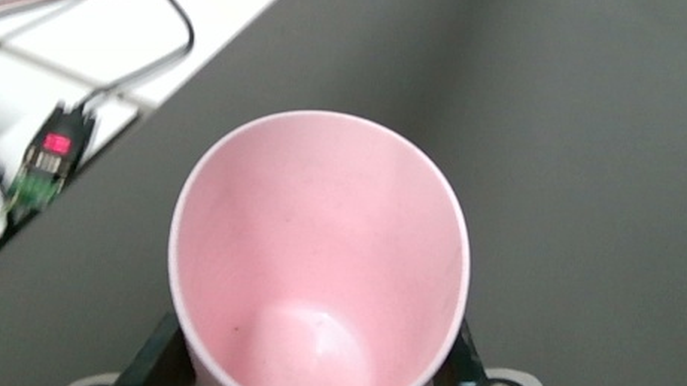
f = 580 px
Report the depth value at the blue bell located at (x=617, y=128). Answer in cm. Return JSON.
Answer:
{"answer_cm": null}
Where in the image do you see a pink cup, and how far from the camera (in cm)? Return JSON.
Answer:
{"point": [316, 271], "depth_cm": 18.3}
